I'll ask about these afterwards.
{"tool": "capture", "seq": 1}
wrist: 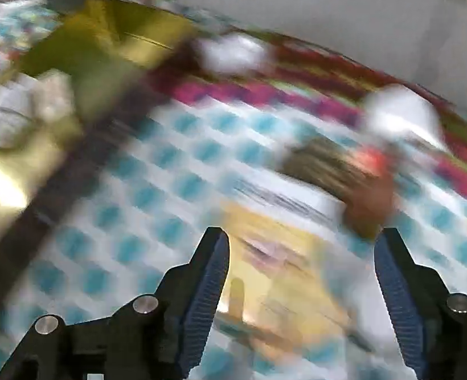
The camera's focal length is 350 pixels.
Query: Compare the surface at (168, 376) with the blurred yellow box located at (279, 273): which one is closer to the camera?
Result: the surface at (168, 376)
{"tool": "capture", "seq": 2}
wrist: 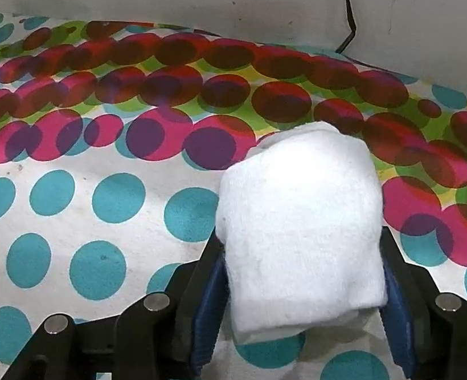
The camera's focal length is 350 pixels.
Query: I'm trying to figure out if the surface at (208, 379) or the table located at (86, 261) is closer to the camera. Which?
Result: the surface at (208, 379)
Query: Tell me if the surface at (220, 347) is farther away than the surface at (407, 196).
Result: no
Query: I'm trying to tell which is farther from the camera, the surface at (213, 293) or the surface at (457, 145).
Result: the surface at (457, 145)
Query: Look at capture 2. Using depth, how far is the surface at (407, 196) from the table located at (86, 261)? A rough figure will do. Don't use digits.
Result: fourteen centimetres
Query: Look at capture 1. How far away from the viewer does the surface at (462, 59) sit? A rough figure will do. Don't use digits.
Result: twenty-seven centimetres
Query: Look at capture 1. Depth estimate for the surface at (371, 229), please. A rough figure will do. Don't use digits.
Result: twenty-two centimetres
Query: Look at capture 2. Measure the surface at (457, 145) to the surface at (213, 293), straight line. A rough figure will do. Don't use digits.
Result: fourteen centimetres
